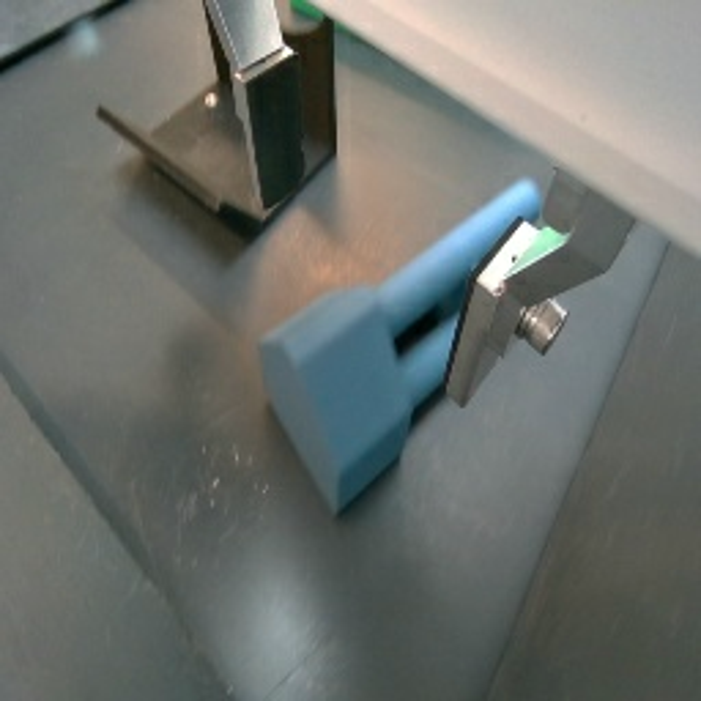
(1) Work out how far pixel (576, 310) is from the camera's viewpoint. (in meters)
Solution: approx. 0.243 meters
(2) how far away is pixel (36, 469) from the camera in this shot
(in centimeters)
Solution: approx. 18.8 centimeters
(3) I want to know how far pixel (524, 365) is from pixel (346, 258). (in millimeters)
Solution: approx. 113 millimeters
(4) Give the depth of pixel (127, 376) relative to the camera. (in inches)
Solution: approx. 9.1 inches
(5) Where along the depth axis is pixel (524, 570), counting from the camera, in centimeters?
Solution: approx. 18.3 centimeters
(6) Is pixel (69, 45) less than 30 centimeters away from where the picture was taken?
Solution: no
